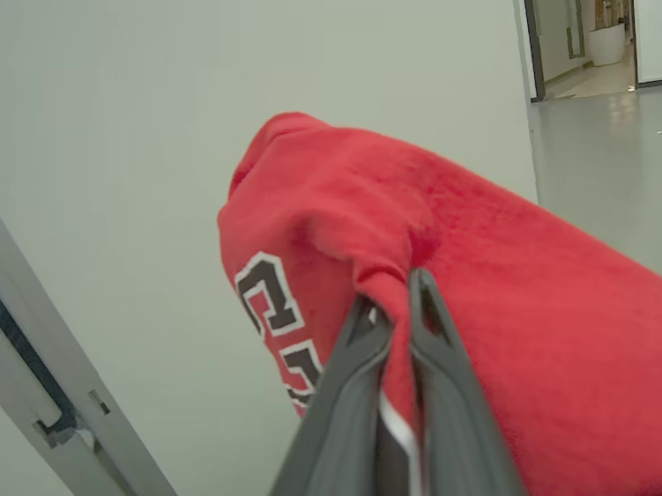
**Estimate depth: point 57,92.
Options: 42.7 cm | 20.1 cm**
42.7 cm

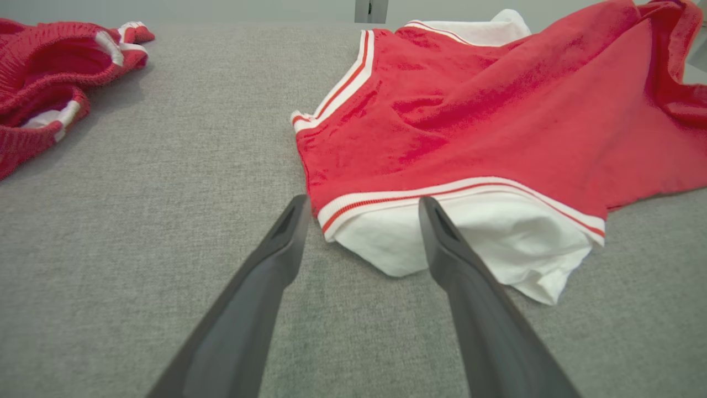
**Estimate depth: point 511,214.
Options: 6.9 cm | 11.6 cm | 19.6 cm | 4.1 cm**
11.6 cm

